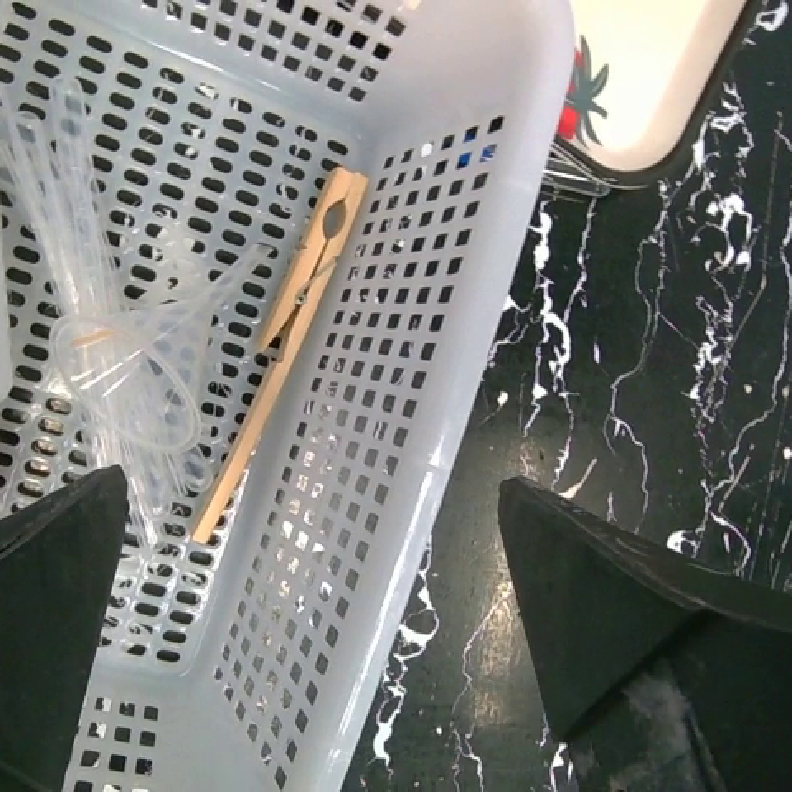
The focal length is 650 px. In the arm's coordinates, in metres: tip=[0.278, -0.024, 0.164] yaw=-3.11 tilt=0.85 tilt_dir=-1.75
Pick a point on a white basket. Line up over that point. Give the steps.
White basket: at (240, 664)
Going straight down, the gripper lands at: (244, 433)
Error right in the picture ≈ -0.003 m
Error up in the picture ≈ -0.097 m
Picture right, in the arm's axes = (cos(yaw), sin(yaw)) = (cos(-3.11), sin(-3.11)) = (-1.000, -0.032)
Picture up, in the arm's axes = (-sin(yaw), cos(yaw)) = (0.032, -1.000)
Move = error right · picture right + error up · picture up = -0.003 · (-1.000, -0.032) + (-0.097) · (0.032, -1.000) = (0.000, 0.097) m
Goal = tip + move = (0.278, -0.024) + (0.000, 0.097) = (0.278, 0.073) m
Length of the move = √(0.000² + 0.097²) = 0.097 m
Lined up to begin with (within 0.02 m)? 0.097 ≥ 0.02, so no
